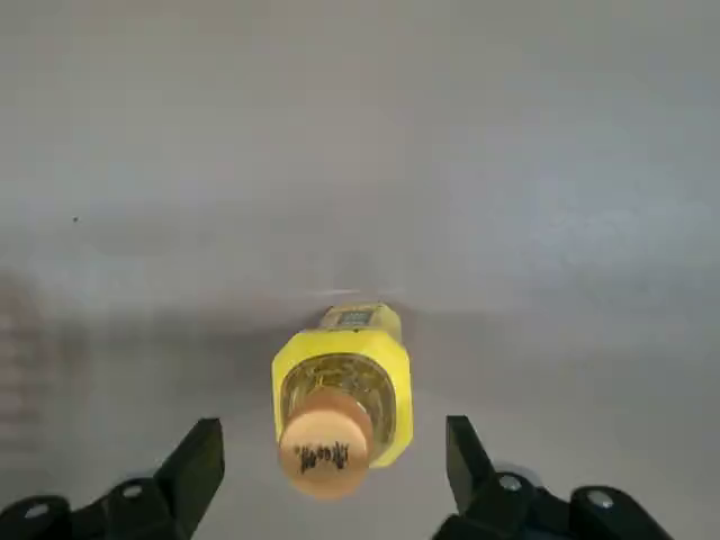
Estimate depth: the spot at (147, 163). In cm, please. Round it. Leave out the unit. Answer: 35
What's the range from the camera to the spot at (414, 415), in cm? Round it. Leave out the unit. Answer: 34
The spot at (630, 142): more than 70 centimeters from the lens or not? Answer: No.
